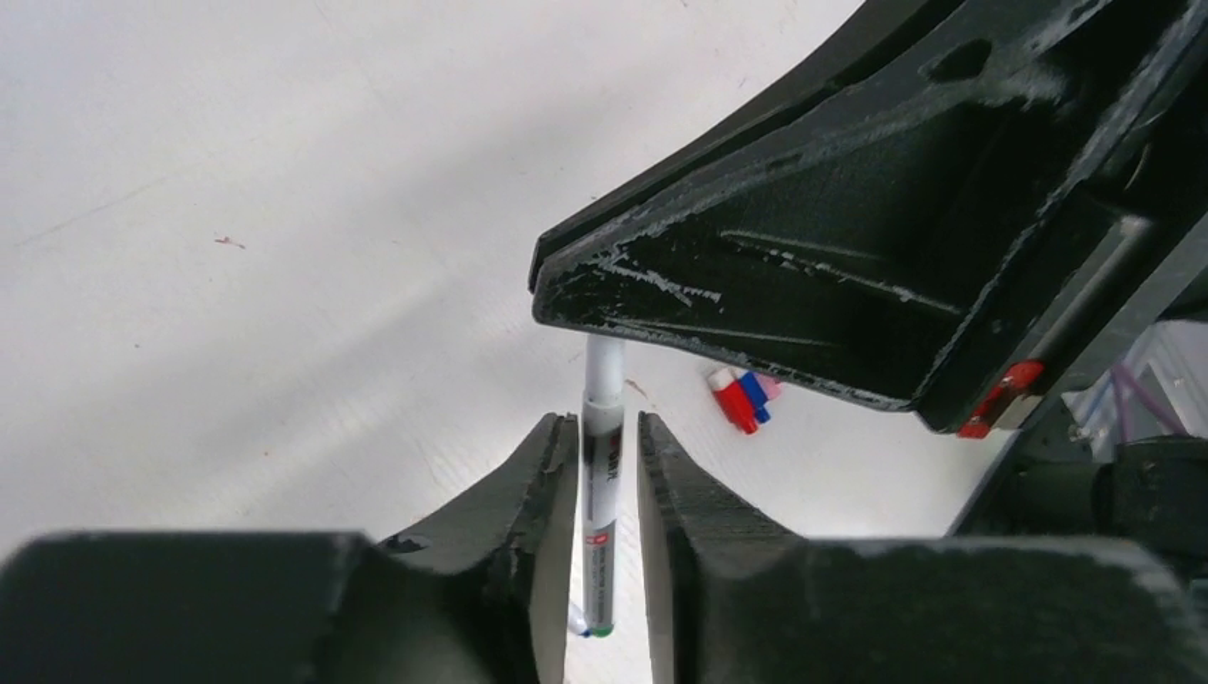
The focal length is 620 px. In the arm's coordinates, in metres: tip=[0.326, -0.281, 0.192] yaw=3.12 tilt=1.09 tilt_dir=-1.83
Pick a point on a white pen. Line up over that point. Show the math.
White pen: at (606, 349)
Where the gripper would land: (466, 435)
Gap right in the picture: about -0.011 m, ignoring height (the point only appears right of the landing spot because of the viewpoint)
Gap up in the picture: about 0.014 m
Picture right, in the arm's axes = (cos(yaw), sin(yaw)) = (cos(3.12), sin(3.12)) = (-1.000, 0.022)
Picture up, in the arm's axes = (-sin(yaw), cos(yaw)) = (-0.022, -1.000)
Move = gap right * picture right + gap up * picture up = -0.011 * (-1.000, 0.022) + 0.014 * (-0.022, -1.000) = (0.011, -0.014) m
New position = tip + move = (0.326, -0.281) + (0.011, -0.014) = (0.337, -0.295) m
Distance to move = sqrt(0.011^2 + (-0.014)^2) = 0.018 m
Already lined up (within 0.02 m)? 0.018 < 0.02, so yes
